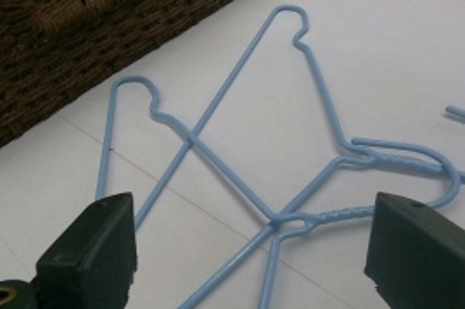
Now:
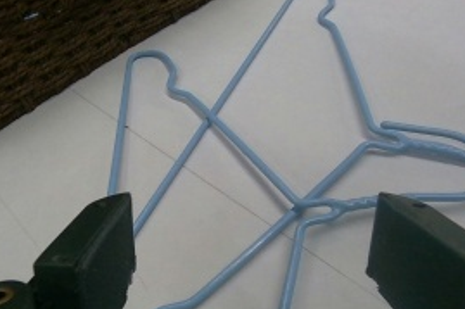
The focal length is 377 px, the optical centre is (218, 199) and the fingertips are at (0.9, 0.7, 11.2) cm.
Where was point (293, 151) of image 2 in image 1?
[269, 168]
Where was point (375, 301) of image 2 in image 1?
out of view
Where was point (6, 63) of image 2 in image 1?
out of view
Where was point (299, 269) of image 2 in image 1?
[275, 280]
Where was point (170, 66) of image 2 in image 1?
[153, 90]
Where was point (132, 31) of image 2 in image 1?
[116, 58]
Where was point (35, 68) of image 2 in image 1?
[22, 95]
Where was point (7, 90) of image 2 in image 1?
out of view
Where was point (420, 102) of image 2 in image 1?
[388, 119]
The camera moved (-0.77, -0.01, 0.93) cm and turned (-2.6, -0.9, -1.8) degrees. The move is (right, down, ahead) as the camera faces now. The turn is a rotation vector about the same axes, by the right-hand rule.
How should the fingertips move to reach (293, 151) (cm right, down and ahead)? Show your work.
Match in image 1: (269, 168)
Lens distortion: small
Corrected for the turn = (269, 168) rotated by (2.6, 0.9, 1.8) degrees = (277, 152)
Disparity in x = 277 - 293 = -16 px
Pixels from centre = 277 - 218 = 59 px
Depth = (focal length · move right - pixels from centre · move ahead) / disparity = (377 · (-0.77) - 59 · 0.93) / (-16) = (-290.29 - 54.87) / (-16) = -345.16 / (-16) = 21.6 cm
Right of the camera = (x - centre x) · depth / focal length = (293 - 218) · 21.6 / 377 = 4.3 cm
Down from the camera = (y - centre y) · depth / focal length = (151 - 199) · 21.6 / 377 = -2.8 cm
From the fingertips = (right, down, depth) - fingertips = (4.3, -2.8, 21.6) - (0.9, 0.7, 11.2) = (3.4, -3.5, 10.4) cm
If I closed now, would that point be between the fingertips? no
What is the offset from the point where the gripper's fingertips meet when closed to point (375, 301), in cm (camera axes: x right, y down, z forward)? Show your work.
Match in image 1: out of view, so can't triangulate
Depth by eye ≈ 15.8 cm
Right of the camera = (x - centre x) · depth / focal length = (375 - 218) · 15.8 / 377 = 6.6 cm
Down from the camera = (y - centre y) · depth / focal length = (301 - 199) · 15.8 / 377 = 4.3 cm
From the fingertips = (right, down, depth) - fingertips = (6.6, 4.3, 15.8) - (0.9, 0.7, 11.2) = (5.7, 3.6, 4.6) cm
If I closed now, would that point be between the fingertips? no
